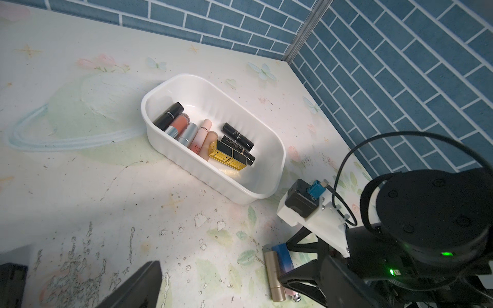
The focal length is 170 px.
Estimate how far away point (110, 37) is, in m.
0.363
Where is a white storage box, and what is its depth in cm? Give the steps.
Pixel: (262, 181)
Endpoints: (190, 172), (237, 102)
Size in the image = √((237 - 190)² + (172 - 102)²) = 84 px
Actual size ≈ 16.5 cm
Distance from the camera = focal length · actual size / size in the image = 170 · 16.5 / 84 = 33.4 cm
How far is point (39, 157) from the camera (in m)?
0.218
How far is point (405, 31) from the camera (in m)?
0.490
